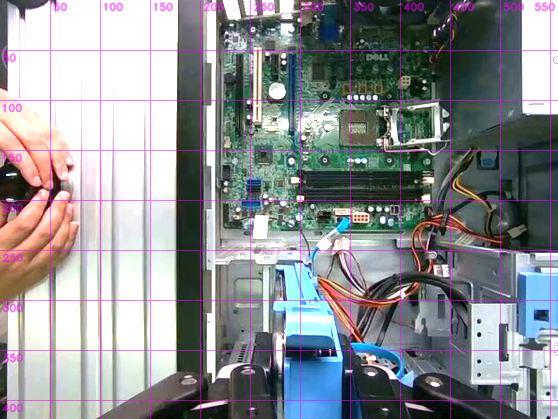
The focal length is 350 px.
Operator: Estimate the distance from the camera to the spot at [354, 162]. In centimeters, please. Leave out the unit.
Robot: 40.0
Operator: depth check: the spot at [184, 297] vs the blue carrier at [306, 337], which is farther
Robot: spot at [184, 297]
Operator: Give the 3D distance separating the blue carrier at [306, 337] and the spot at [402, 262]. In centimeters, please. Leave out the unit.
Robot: 32.3
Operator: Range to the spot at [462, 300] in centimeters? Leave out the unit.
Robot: 30.2
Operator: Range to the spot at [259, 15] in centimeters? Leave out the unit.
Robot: 38.9
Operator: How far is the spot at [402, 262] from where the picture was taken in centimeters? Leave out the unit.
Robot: 41.0
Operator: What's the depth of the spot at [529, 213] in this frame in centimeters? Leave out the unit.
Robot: 38.6
